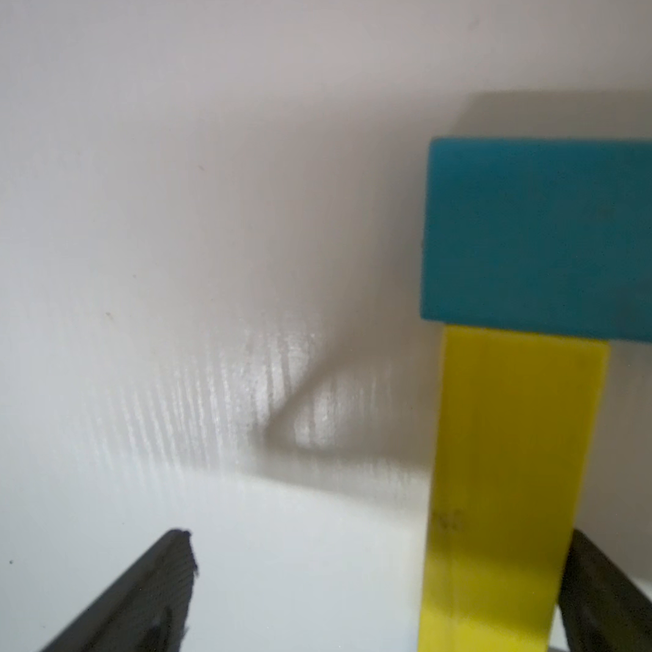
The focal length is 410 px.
end effector lateral offset to the teal block - Right by 42 mm.
gripper-frame offset to the yellow bar - Right by 29 mm; up by 18 mm; back by 0 mm.
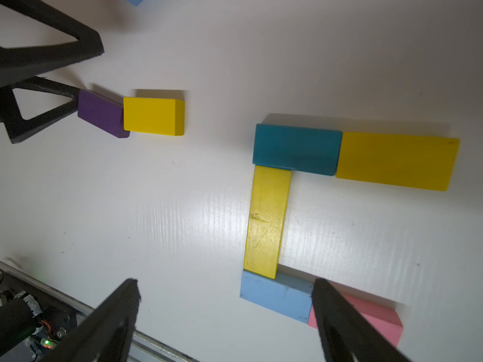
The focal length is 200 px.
end effector lateral offset to the light blue block located at (275, 296) - Right by 45 mm.
gripper-frame offset to the yellow block located at (397, 160) - Right by 110 mm; up by 40 mm; forward by 59 mm.
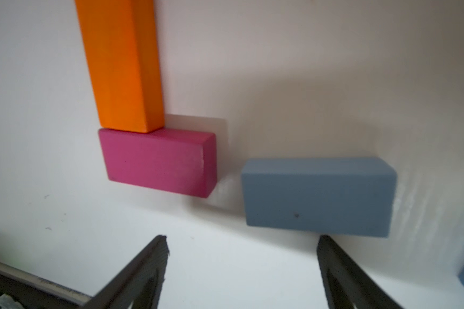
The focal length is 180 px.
end effector lateral offset to the grey-blue block located at (317, 196) - Right by 32 mm.
gripper-frame offset to the magenta block located at (156, 162) - Left by 44 mm; up by 40 mm; forward by 16 mm.
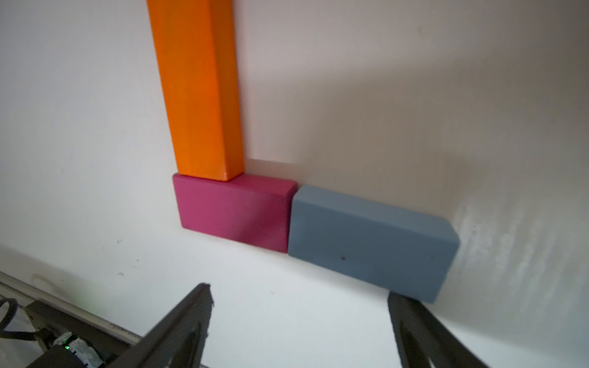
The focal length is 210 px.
end effector lateral offset to the orange bar located at (197, 89) - Left by 42 mm.
gripper-frame offset to the grey-blue block located at (370, 238) - Right by 28 mm; up by 34 mm; back by 0 mm.
